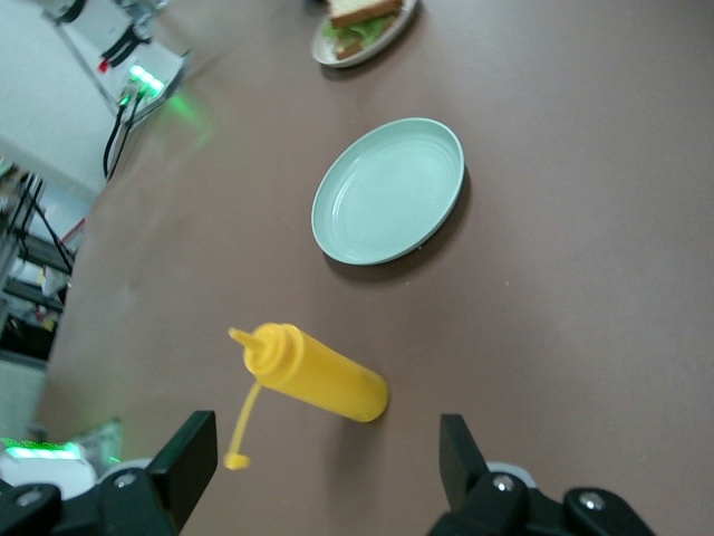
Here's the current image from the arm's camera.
> What lateral correction lines the TCP up with the mint-green plate at (391,190)?
5.1 centimeters to the right
> How far should the fingers shift up or down, in the wrist frame, to be in line with the mint-green plate at (391,190)?
11.3 centimeters up
> gap between jaw tips and the yellow mustard bottle at (288,362)?
14.1 centimeters
> In the direction the fingers point, how far is the mint-green plate at (391,190) ahead of the jaws?
36.6 centimeters
